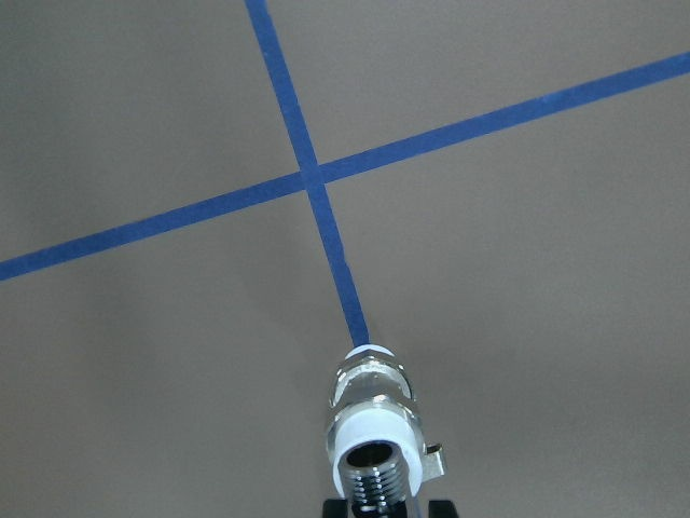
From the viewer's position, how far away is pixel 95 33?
0.825 feet

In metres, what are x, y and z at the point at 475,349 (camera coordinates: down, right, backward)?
(0.050, 0.071, -0.271)

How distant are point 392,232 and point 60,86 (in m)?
0.19

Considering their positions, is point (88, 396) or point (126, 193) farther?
point (88, 396)

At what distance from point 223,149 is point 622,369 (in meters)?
0.24

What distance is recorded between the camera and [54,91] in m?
0.26

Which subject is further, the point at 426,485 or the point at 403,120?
the point at 426,485

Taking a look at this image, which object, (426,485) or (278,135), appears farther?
(426,485)

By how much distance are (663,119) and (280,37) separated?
19.5 centimetres

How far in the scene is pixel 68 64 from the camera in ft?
0.84

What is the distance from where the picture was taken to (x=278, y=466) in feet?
0.94

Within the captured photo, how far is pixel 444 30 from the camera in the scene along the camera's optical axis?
0.24m

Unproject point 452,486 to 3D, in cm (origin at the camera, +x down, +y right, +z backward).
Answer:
(13.1, 6.1, -28.5)

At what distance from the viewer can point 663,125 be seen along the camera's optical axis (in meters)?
0.25

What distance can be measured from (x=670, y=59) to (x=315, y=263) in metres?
0.20

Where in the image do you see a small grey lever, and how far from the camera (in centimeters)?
(435, 463), 23.4 centimeters

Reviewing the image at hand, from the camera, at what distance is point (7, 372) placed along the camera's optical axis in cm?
28.5

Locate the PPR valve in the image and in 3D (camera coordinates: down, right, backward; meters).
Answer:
(370, 406), at (0.063, 0.010, -0.209)

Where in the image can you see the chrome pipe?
(372, 484)

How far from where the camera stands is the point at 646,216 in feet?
0.84
